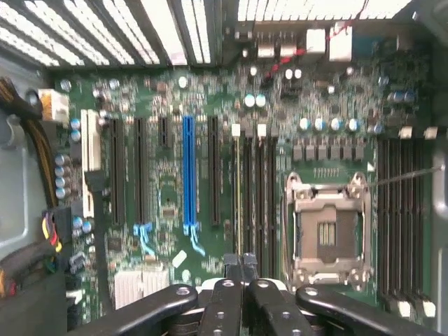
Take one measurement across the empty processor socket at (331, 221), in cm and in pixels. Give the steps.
Real span ≈ 8.3 cm
Endpoints: (330, 185), (333, 283)
Span in pixels = √((333 − 330)² + (283 − 185)²) = 98 px
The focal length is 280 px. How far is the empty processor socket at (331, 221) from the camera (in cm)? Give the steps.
Depth = focal length × real span ÷ span in pixels = 280 × 8.3 ÷ 98 = 23.7 cm
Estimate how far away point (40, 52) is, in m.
0.198
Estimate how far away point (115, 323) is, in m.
0.080
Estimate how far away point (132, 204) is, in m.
0.237
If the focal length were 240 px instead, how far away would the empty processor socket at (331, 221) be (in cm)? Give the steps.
Depth = focal length × real span ÷ span in pixels = 240 × 8.3 ÷ 98 = 20.3 cm
